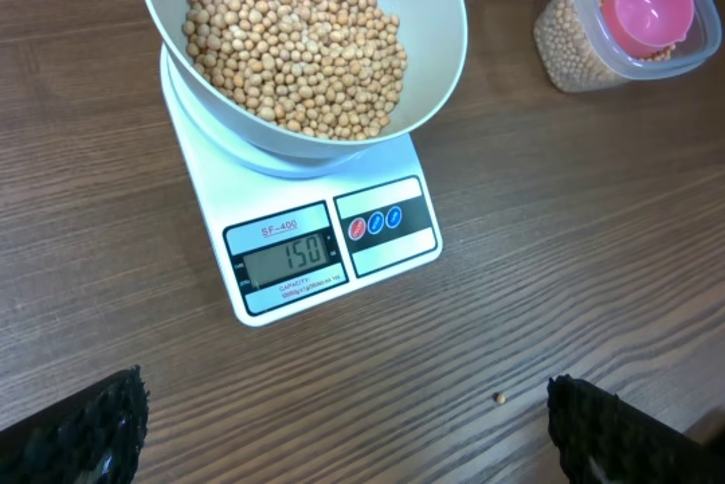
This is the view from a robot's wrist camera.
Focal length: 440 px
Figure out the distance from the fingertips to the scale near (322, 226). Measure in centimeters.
19.0
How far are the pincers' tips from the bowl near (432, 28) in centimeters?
23.7
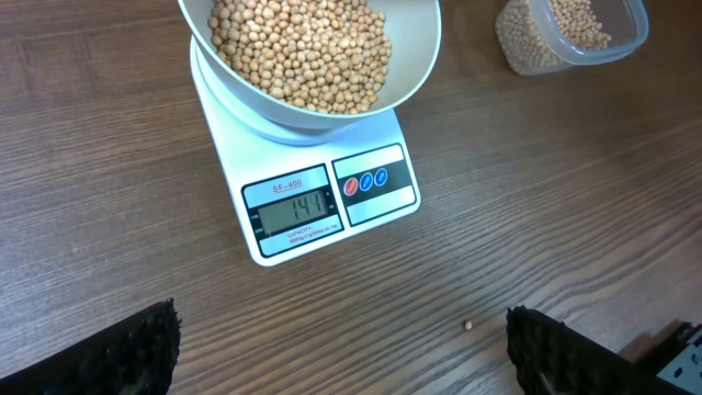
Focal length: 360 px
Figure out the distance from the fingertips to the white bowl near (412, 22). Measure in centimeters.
23.7
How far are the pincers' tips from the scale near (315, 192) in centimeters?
18.7
